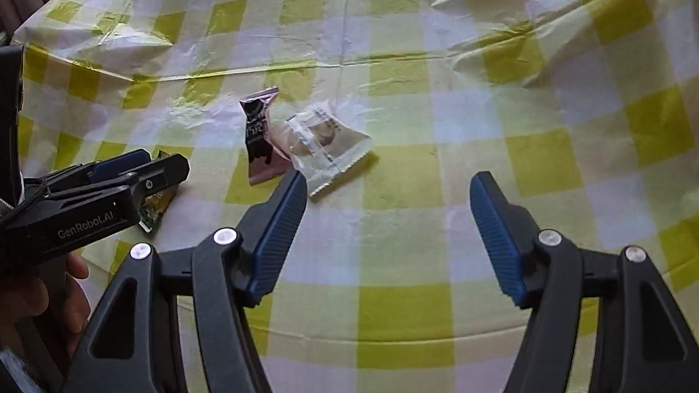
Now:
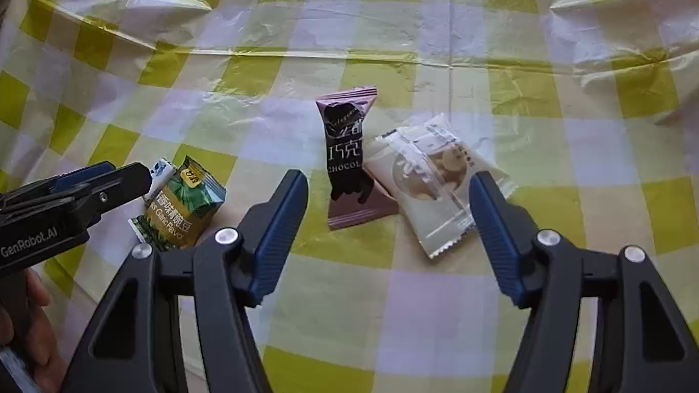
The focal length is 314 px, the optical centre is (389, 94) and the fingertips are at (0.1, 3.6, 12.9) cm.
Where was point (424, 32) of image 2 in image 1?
[323, 42]
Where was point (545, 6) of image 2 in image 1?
[427, 5]
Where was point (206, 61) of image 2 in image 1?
[171, 85]
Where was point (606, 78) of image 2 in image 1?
[474, 55]
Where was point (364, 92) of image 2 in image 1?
[270, 91]
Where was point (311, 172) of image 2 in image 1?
[239, 150]
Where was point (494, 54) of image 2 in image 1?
[376, 51]
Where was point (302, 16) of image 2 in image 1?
[237, 42]
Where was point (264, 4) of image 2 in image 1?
[210, 36]
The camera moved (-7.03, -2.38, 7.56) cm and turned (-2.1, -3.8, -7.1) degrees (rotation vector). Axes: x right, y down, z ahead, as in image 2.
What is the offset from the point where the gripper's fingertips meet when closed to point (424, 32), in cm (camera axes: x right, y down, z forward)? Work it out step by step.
In image 1: (323, 42)
Lens distortion: small
Without the rotation = (323, 42) rotated by (2.1, 3.8, 7.1) degrees = (352, 24)
Disparity in x = 352 - 424 = -72 px
Pixels from centre = 352 - 389 = -37 px
Depth = (focal length * move right - pixels from centre * move ahead) / disparity = (314 * (-7.03) - (-37) * 7.56) / (-72) = (-2207.42 - (-279.72)) / (-72) = -1927.7 / (-72) = 26.8 cm
Right of the camera = (x - centre x) * depth / focal length = (424 - 389) * 26.8 / 314 = 3.0 cm
Down from the camera = (y - centre y) * depth / focal length = (32 - 94) * 26.8 / 314 = -5.3 cm
From the fingertips = (right, down, depth) - fingertips = (3.0, -5.3, 26.8) - (0.1, 3.6, 12.9) = (2.9, -8.9, 13.9) cm
Between the fingers? no
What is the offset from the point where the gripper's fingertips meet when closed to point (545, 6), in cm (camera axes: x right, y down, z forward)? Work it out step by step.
In image 1: (427, 5)
Lens distortion: too large to triangulate
Depth: about 26.6 cm
Right of the camera: about 15.0 cm
Down from the camera: about -8.4 cm
From the fingertips = (right, down, depth) - fingertips = (15.0, -8.4, 26.6) - (0.1, 3.6, 12.9) = (14.9, -12.0, 13.7) cm
Between the fingers? no
